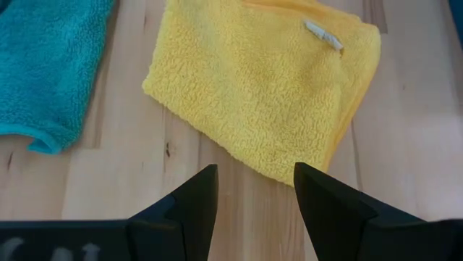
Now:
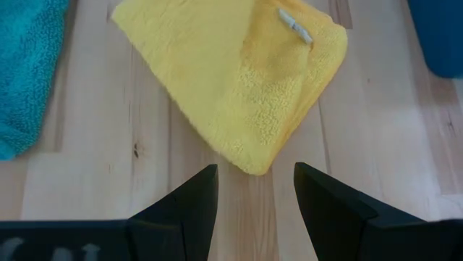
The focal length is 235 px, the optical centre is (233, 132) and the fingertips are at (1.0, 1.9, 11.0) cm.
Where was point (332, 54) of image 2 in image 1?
[367, 55]
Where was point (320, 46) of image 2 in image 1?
[352, 49]
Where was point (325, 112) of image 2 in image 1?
[357, 118]
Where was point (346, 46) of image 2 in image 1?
[380, 46]
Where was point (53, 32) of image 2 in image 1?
[97, 37]
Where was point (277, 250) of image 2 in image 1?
[303, 252]
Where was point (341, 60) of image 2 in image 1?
[377, 62]
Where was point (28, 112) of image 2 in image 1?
[73, 111]
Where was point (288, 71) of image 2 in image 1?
[323, 82]
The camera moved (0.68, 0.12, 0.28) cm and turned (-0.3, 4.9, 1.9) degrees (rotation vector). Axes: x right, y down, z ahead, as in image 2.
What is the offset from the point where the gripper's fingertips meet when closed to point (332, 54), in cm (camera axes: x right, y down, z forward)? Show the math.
Same point in image 1: (367, 55)
Lens distortion: small
With the camera's turn undone = (367, 55) rotated by (0.3, -4.9, -1.9) degrees = (339, 53)
Disparity in x = 339 − 332 = 7 px, too small to triangulate
Estimated depth ≈ 19.2 cm
Right of the camera = (x − centre x) × depth / focal length = (332 − 233) × 19.2 / 235 = 8.1 cm
Down from the camera = (y − centre y) × depth / focal length = (54 − 132) × 19.2 / 235 = -6.4 cm
From the fingertips = (right, down, depth) − fingertips = (8.1, -6.4, 19.2) − (1.0, 1.9, 11.0) = (7.1, -8.3, 8.2) cm
Between the fingers? no
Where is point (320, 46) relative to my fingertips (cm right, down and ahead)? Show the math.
Same point in image 1: (352, 49)
Lens distortion: small
With the camera's turn undone = (352, 49) rotated by (0.3, -4.9, -1.9) degrees = (325, 47)
Disparity in x = 325 − 320 = 5 px, too small to triangulate
Estimated depth ≈ 18.9 cm
Right of the camera = (x − centre x) × depth / focal length = (320 − 233) × 18.9 / 235 = 7.0 cm
Down from the camera = (y − centre y) × depth / focal length = (46 − 132) × 18.9 / 235 = -6.9 cm
From the fingertips = (right, down, depth) − fingertips = (7.0, -6.9, 18.9) − (1.0, 1.9, 11.0) = (6.0, -8.8, 7.9) cm
Between the fingers? no
